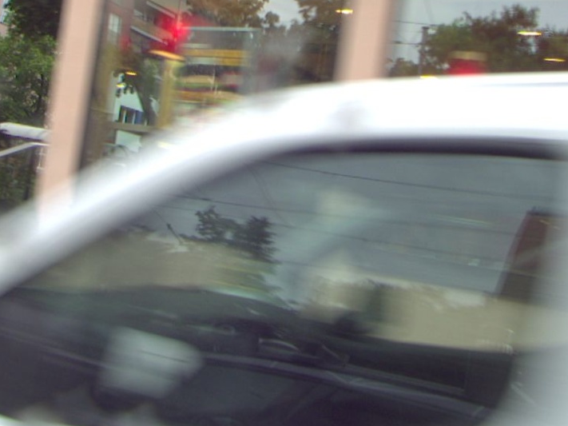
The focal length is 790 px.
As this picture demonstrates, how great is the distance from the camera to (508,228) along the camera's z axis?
1162 millimetres

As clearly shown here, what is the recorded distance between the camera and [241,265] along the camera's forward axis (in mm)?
2229

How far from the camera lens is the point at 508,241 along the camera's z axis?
117cm

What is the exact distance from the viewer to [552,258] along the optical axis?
3.68ft

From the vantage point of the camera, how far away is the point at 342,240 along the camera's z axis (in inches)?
55.1

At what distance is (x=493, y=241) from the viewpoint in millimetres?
1157
